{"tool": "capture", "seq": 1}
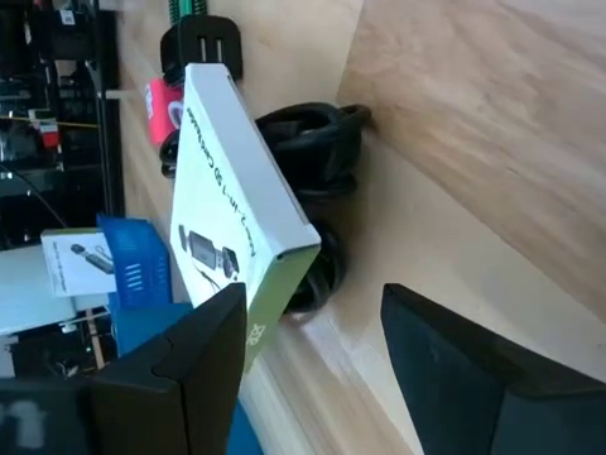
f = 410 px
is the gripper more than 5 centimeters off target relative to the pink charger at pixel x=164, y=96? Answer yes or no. Yes.
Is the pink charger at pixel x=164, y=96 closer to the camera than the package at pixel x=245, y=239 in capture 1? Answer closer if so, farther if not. Farther.
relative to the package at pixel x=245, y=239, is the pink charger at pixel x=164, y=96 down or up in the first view Up.
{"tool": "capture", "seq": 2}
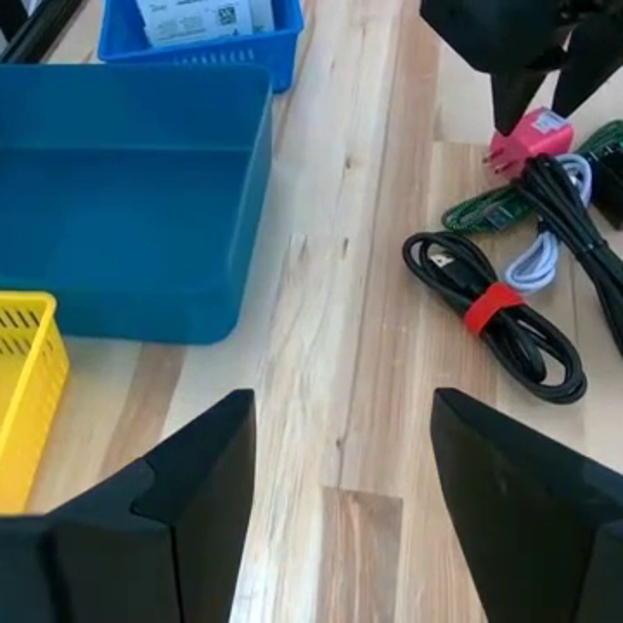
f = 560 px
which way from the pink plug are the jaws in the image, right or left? Left.
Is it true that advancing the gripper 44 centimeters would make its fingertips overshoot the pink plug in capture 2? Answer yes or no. Yes.
